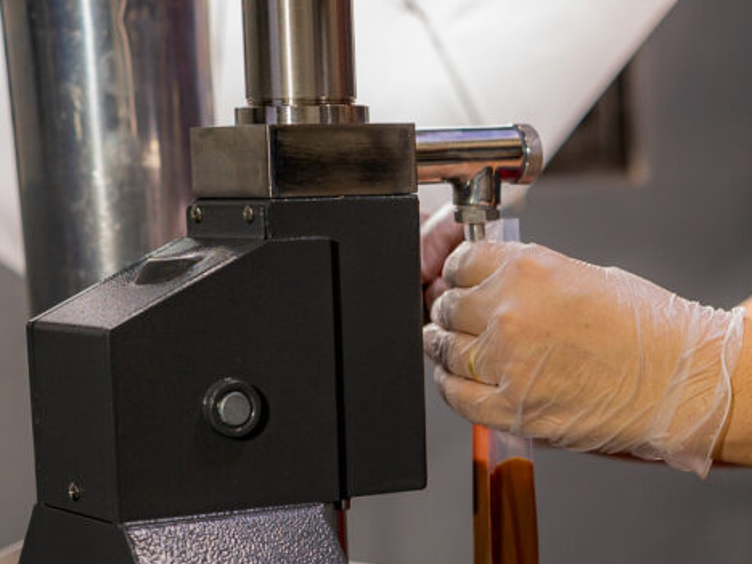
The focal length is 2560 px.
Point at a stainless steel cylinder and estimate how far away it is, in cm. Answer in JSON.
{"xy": [478, 164], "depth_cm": 116.0}
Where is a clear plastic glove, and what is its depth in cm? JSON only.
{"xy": [584, 354], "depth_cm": 119.3}
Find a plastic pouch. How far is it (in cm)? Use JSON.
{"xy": [505, 553], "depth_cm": 116.1}
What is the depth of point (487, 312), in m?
1.199
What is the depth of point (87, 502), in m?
1.111
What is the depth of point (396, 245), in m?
1.131
